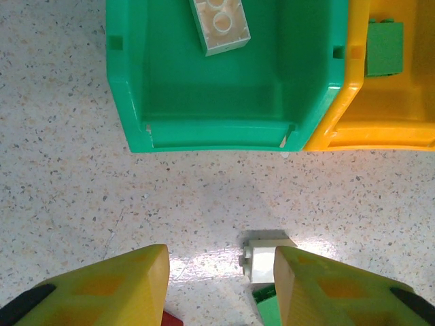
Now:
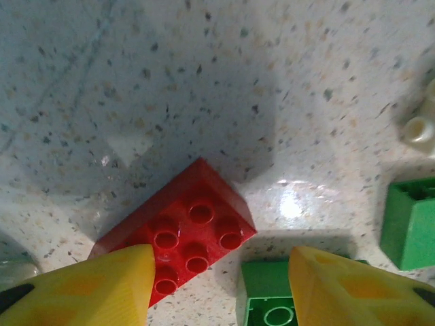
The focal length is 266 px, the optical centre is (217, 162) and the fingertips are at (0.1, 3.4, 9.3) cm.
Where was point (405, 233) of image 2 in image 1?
[262, 319]
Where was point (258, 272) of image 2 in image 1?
out of view
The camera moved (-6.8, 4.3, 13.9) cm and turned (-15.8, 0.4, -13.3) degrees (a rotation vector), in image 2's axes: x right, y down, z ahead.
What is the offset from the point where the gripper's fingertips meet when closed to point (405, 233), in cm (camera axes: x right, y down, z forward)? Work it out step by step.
In image 1: (262, 319)
Lens distortion: small
Without the rotation = (262, 319) rotated by (15.8, -0.4, 13.3) degrees = (230, 237)
Disparity in x = 230 - 405 = -175 px
Pixels from centre = 230 - 217 = 13 px
Depth = (focal length * move right - pixels from centre * move ahead) / disparity = (266 * (-6.8) - 13 * 13.9) / (-175) = (-1808.8 - 180.7) / (-175) = -1989.5 / (-175) = 11.4 cm
Right of the camera ~ 8.2 cm
Down from the camera ~ 3.1 cm
Offset = (right, down, depth) - fingertips = (8.2, 3.1, 11.4) - (0.1, 3.4, 9.3) = (8.1, -0.3, 2.1) cm
Between the fingers? no
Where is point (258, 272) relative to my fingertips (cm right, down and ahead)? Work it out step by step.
In image 1: out of view, so can't triangulate
Estimated depth ~ 12.1 cm
Right of the camera = (x - centre x) * depth / focal length = (258 - 217) * 12.1 / 266 = 1.9 cm
Down from the camera = (y - centre y) * depth / focal length = (272 - 162) * 12.1 / 266 = 5.0 cm
Offset = (right, down, depth) - fingertips = (1.9, 5.0, 12.1) - (0.1, 3.4, 9.3) = (1.8, 1.6, 2.8) cm
Between the fingers? no
